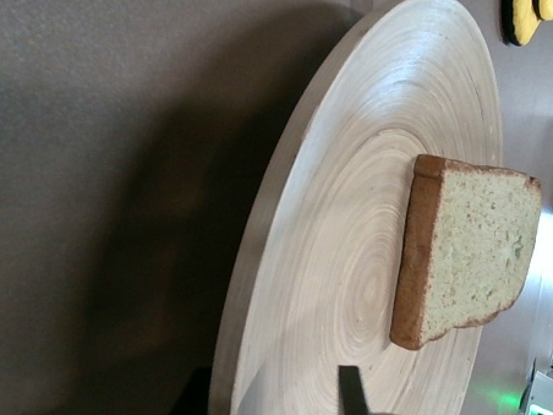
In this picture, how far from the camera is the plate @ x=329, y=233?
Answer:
around 205 mm
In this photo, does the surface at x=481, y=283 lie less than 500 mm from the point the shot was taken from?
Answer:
yes
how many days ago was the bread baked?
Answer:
i can't tell from the photo when the bread was baked.
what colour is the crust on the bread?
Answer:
golden brown
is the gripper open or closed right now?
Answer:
it looks open, with the dark fingertips at the bottom edge spread apart.
